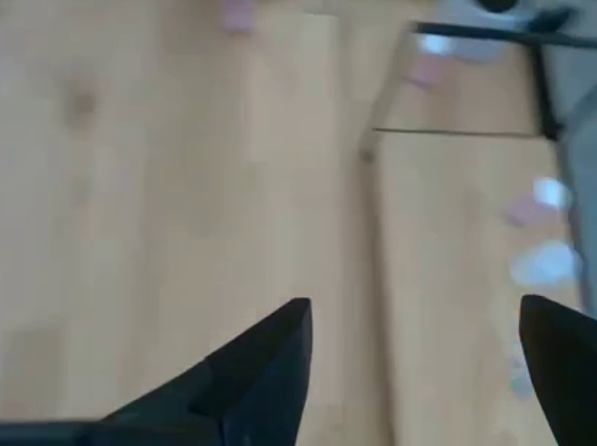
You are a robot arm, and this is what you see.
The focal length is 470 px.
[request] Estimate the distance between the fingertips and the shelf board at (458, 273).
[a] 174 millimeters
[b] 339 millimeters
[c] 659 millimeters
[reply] b
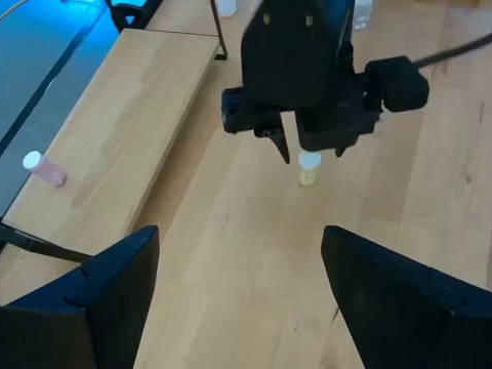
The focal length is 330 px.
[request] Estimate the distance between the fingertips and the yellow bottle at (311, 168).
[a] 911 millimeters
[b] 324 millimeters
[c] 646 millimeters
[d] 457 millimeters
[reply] b
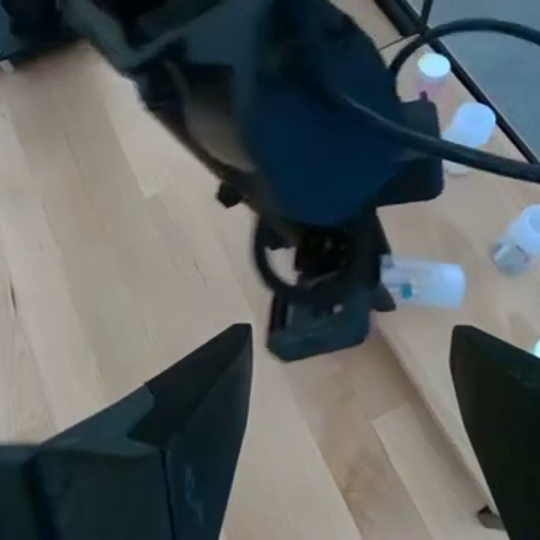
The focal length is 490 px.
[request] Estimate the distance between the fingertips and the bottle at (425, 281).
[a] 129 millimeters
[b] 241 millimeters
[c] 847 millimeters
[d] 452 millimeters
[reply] b
